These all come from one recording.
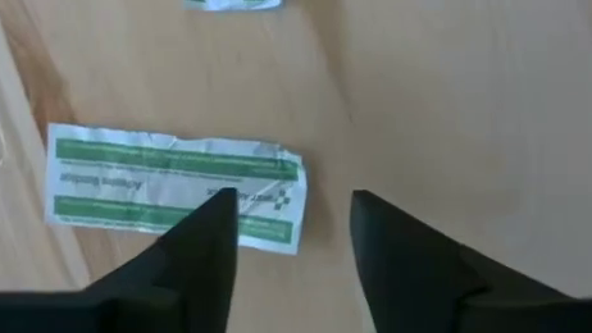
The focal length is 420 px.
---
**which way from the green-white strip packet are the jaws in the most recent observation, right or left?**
Right.

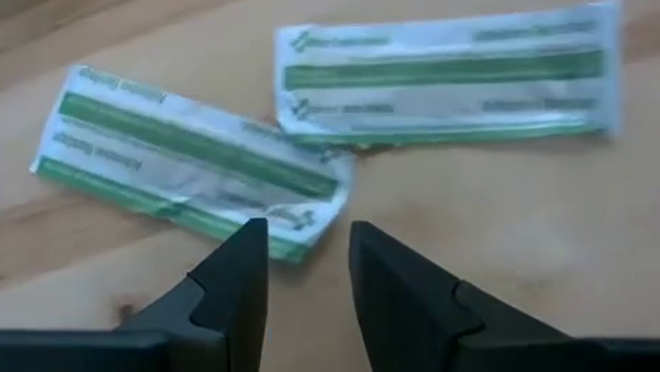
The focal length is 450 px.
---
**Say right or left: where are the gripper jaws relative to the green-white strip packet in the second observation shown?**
Right.

